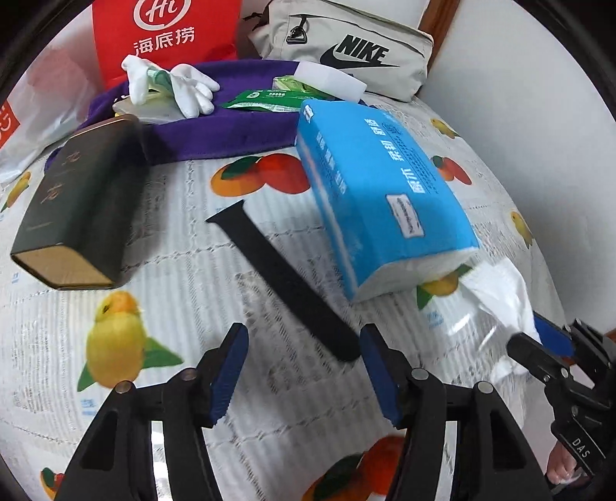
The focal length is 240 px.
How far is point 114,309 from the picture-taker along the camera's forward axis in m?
0.117

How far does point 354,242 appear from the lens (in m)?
0.124

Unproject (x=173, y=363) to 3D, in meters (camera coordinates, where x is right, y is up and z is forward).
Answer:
(-0.075, -0.055, 0.113)

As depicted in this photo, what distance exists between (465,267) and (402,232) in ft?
0.417

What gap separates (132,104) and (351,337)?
0.965 ft

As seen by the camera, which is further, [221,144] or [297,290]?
[221,144]

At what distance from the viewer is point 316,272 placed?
0.156 m

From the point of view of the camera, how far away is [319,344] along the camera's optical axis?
0.133 m

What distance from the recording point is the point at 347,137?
0.451 feet

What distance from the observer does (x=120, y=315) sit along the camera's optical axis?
117 mm

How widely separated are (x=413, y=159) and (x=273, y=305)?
135 mm

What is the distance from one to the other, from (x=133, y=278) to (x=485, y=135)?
69.2cm

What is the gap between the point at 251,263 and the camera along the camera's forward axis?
0.150 m

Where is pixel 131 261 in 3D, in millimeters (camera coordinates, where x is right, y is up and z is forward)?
(-120, 4, 133)

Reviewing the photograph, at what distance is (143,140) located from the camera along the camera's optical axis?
14.0cm

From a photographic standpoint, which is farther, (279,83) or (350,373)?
(279,83)

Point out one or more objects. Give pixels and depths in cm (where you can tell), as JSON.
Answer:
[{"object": "pulled-out tissue", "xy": [501, 293], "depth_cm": 11.8}, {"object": "blue tissue pack", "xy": [381, 192], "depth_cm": 11.8}, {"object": "dark green box", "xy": [76, 204]}, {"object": "purple towel", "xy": [215, 127], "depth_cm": 16.1}, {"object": "black strap", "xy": [280, 281], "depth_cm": 14.8}, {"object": "fruit-print table", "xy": [192, 269], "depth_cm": 14.0}]

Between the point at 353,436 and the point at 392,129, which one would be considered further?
the point at 392,129
